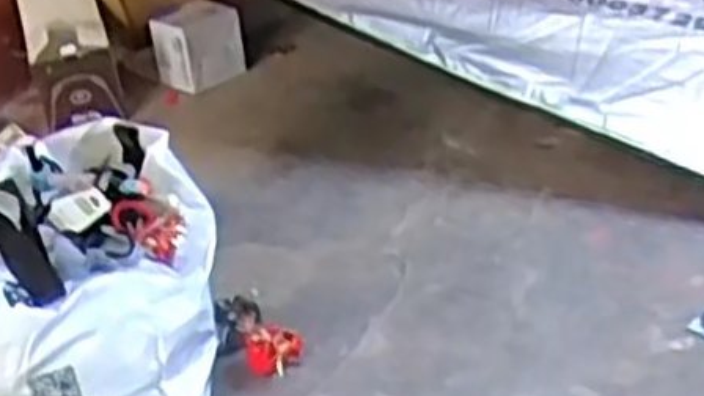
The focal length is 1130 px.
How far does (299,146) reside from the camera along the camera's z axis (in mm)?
1487

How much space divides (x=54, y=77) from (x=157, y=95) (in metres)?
0.175

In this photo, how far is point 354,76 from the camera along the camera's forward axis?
1.602 meters

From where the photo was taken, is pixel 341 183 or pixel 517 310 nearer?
pixel 517 310

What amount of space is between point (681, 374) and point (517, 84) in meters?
0.467

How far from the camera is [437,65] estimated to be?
1376mm

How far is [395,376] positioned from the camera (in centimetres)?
101.0

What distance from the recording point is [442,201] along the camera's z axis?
1.275 meters

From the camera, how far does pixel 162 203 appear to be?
108.1cm

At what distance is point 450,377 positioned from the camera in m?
0.996

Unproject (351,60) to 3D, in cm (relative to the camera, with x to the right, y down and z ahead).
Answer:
(-0.1, -19.7, 162.4)

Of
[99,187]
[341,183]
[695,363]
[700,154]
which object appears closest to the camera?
[695,363]

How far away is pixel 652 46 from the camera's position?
1.403 meters

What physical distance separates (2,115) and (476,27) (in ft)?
2.326

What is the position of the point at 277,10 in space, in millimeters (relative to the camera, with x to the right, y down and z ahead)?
(-108, -272, 1647)

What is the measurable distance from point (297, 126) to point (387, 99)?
0.422 ft

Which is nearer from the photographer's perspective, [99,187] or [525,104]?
[99,187]

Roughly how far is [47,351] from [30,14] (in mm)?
907

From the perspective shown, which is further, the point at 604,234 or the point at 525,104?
the point at 525,104

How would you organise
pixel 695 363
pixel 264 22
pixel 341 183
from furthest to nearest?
pixel 264 22
pixel 341 183
pixel 695 363

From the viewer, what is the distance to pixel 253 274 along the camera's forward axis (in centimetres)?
117.1

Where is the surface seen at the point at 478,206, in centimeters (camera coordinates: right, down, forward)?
(14.0, 1.0, 124.6)

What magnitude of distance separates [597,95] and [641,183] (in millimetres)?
130
